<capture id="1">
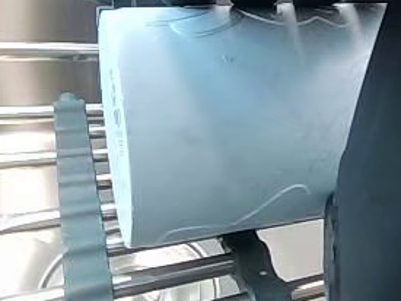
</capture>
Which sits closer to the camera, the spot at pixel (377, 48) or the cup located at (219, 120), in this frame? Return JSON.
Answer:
{"result": "spot at pixel (377, 48)"}
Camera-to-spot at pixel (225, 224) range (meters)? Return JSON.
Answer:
{"result_m": 0.102}
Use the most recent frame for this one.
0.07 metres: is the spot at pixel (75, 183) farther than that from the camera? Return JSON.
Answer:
{"result": true}
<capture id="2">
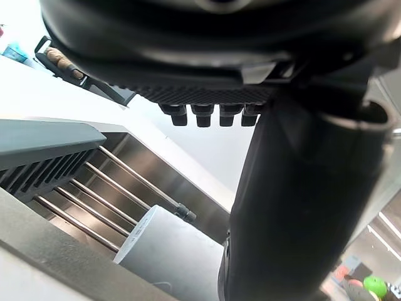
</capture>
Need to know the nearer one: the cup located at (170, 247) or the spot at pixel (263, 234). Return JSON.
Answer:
{"result": "spot at pixel (263, 234)"}
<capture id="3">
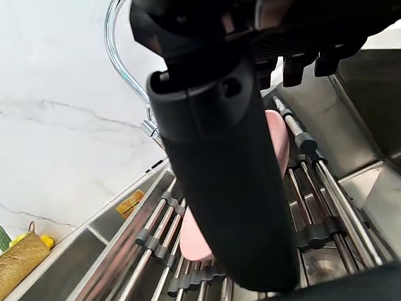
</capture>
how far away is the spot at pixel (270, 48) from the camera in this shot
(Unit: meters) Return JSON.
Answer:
{"result_m": 0.070}
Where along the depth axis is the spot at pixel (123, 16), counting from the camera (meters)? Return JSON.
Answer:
{"result_m": 0.417}
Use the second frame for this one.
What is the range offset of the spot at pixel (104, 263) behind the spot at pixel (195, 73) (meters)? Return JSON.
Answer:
{"result_m": 0.058}
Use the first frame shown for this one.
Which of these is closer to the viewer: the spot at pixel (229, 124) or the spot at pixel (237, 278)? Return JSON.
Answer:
{"result": "spot at pixel (229, 124)"}
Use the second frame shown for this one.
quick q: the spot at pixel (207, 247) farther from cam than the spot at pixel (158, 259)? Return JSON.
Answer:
{"result": true}
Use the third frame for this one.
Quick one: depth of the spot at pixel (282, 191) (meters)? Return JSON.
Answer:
{"result_m": 0.061}
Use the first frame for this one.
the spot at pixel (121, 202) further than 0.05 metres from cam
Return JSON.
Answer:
{"result": true}
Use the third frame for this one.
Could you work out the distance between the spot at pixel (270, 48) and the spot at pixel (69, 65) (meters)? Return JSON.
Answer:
{"result_m": 0.509}
